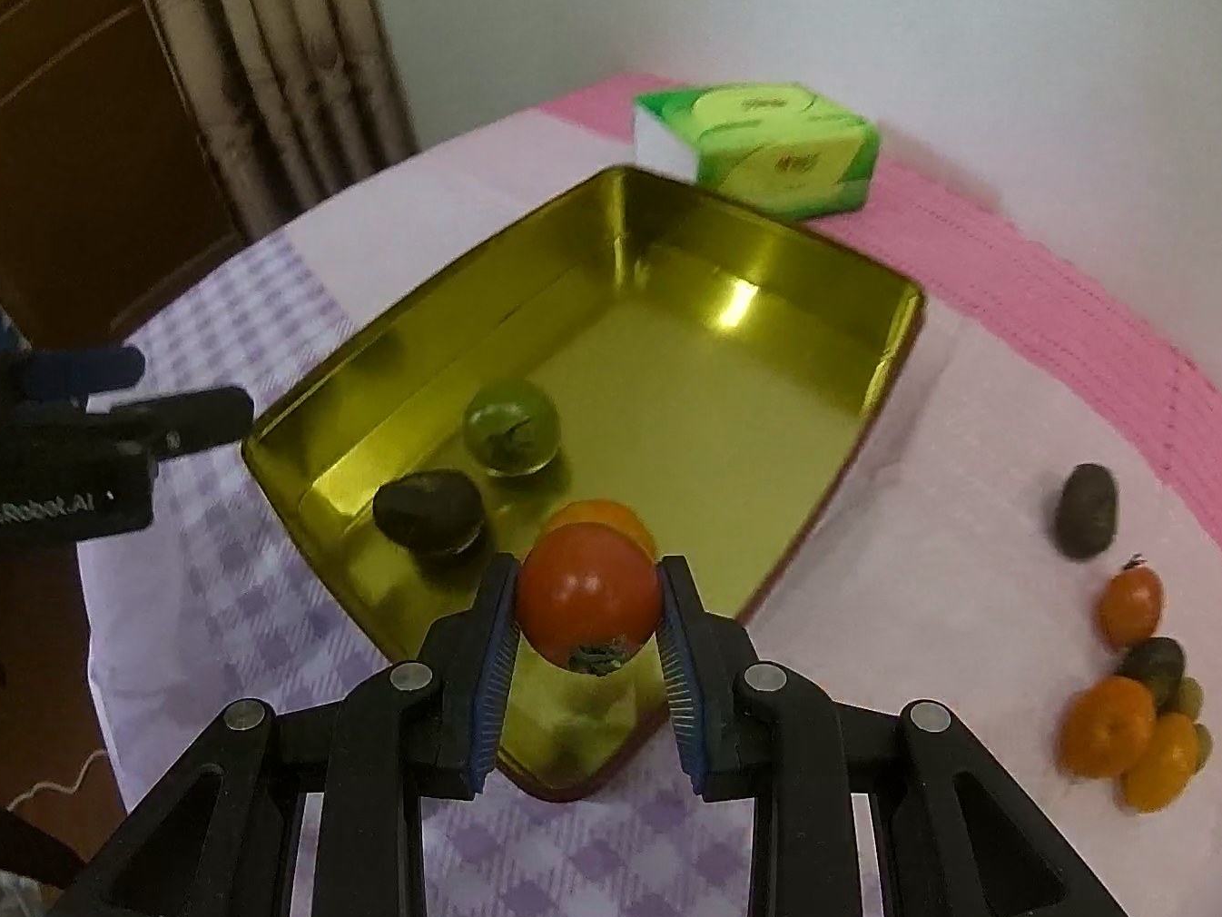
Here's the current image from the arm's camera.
i need the depth for the cloth at (932,582)
[1] 13.4 in
[2] 7.0 in
=> 2
Find the distance between the red tomato at (589,595) and the camera.
[1] 4.0 in
[2] 1.2 in
[3] 0.7 in
[4] 2.2 in
=> 1
Estimate how far the cloth at (932,582) lies from the red tomato at (589,595) in the physical scene.
[1] 9.0 in
[2] 4.1 in
[3] 2.8 in
[4] 6.0 in
=> 4
Looking at the red tomato at (589,595), how wide is it?
[1] 2.2 in
[2] 4.4 in
[3] 1.1 in
=> 3
